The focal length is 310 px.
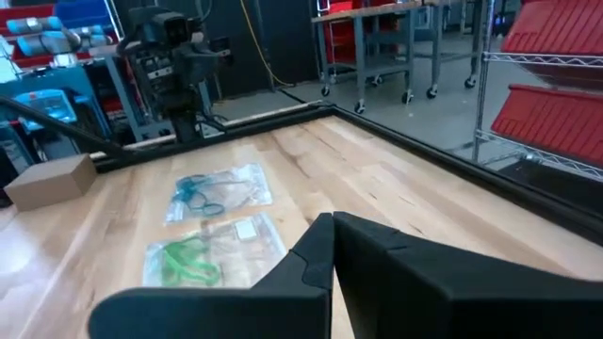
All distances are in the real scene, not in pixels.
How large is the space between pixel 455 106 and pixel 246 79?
2.73 meters

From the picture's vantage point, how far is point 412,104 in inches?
129.03

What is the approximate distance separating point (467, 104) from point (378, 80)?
4.881 ft

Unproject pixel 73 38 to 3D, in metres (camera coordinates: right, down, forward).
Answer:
(-1.804, -1.042, 2.363)

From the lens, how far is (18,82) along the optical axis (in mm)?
2233

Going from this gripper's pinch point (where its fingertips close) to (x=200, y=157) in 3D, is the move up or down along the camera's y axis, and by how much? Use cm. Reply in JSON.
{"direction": "up", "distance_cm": 4.7}

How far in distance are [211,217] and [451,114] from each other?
286.6 centimetres

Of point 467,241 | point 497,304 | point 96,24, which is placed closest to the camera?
point 497,304

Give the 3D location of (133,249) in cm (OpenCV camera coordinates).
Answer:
(-21.7, 10.0, 38.7)

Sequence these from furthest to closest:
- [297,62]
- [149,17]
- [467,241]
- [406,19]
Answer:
[297,62] > [406,19] > [149,17] > [467,241]

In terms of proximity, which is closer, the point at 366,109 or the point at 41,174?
the point at 41,174

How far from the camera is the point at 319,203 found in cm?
42.0

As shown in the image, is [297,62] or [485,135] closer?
[485,135]

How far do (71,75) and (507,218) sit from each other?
9.569 feet

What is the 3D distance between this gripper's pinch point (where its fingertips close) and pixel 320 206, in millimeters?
307

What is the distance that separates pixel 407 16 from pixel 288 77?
1.82 m

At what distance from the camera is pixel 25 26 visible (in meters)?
2.29

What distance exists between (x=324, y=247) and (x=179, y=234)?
0.37 meters

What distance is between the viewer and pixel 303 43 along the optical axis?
4272mm

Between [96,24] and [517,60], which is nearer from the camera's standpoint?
[517,60]

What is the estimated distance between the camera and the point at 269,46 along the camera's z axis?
165.10 inches

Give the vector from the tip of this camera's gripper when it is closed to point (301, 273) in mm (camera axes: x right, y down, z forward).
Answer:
(-11, 3, -45)

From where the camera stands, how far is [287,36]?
4.19 metres

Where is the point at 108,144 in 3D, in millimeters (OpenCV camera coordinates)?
(-418, -57, 650)

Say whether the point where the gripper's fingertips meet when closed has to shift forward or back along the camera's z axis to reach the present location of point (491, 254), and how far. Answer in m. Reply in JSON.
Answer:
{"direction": "forward", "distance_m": 0.185}

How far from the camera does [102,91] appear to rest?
8.179 feet

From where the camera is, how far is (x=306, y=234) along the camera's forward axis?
0.09 meters
